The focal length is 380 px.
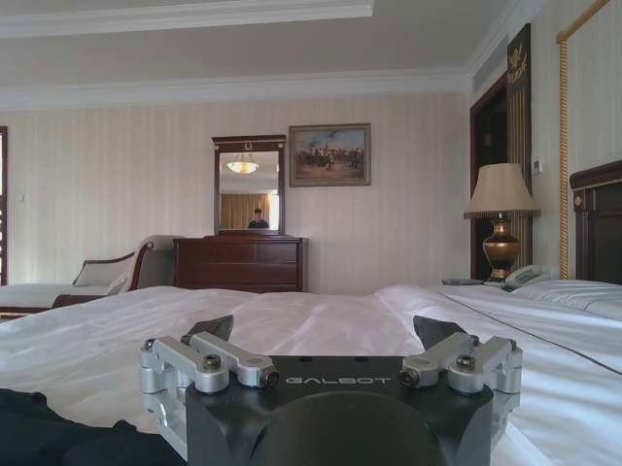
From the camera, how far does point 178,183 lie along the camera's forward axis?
3.881 m

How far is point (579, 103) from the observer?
1.918 m

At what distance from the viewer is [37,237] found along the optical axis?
4009mm

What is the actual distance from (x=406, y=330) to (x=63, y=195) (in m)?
4.132

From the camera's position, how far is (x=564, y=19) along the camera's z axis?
2.068m

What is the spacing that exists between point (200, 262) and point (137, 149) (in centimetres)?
150.7

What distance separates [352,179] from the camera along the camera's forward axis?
3.714 m

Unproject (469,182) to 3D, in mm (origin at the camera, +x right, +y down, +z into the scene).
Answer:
(1533, -505, 3582)

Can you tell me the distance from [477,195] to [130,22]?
111.16 inches

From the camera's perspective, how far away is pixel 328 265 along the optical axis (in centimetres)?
372.9

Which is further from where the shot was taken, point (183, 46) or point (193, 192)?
point (193, 192)

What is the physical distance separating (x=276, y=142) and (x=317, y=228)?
935 millimetres

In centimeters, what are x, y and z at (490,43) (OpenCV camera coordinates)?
(147.1, -155.0, 303.9)

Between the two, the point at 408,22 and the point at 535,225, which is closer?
the point at 535,225

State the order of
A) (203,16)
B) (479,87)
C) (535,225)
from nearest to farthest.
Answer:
(535,225) → (203,16) → (479,87)

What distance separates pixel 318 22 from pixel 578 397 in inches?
117.50

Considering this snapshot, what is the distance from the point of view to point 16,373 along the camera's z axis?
69.5cm

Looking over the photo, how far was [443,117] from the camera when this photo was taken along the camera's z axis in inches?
143.50

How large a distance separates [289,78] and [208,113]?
0.887 m

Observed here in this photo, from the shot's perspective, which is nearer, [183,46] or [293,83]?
[183,46]

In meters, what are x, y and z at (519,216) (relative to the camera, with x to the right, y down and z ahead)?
(1.422, -0.124, 2.541)

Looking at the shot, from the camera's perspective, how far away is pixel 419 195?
3.658 meters

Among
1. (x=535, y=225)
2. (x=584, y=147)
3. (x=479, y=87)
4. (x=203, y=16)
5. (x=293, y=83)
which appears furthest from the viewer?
(x=293, y=83)
